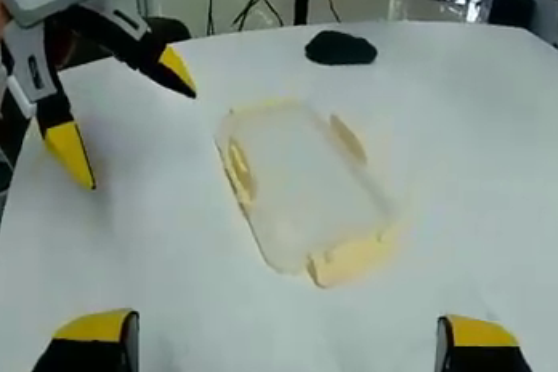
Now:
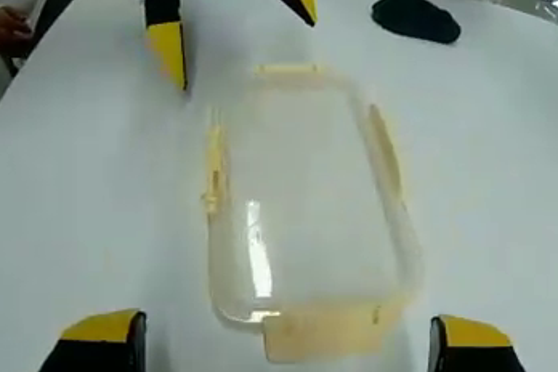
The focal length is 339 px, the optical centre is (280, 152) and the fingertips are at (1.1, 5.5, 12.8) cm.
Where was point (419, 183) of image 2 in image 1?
[379, 161]
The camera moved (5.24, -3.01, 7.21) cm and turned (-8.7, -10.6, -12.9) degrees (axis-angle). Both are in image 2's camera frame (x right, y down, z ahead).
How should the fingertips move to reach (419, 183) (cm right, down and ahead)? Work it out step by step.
Same point in image 1: (379, 161)
Lens distortion: small
Without the rotation = (379, 161) rotated by (8.7, 10.6, 12.9) degrees = (453, 139)
Disparity in y = 139 - 183 = -44 px
Pixels from centre = 139 - 152 = -13 px
Depth = (focal length · move down - pixels from centre · move ahead) / disparity = (339 · (-3.01) - (-13) · 7.21) / (-44) = (-1020.39 - (-93.73)) / (-44) = -926.66 / (-44) = 21.1 cm
Right of the camera ≈ 9.2 cm
Down from the camera ≈ 2.0 cm
Offset = (right, down, depth) - fingertips = (9.2, 2.0, 21.1) - (1.1, 5.5, 12.8) = (8.1, -3.5, 8.3) cm
Between the fingers? no
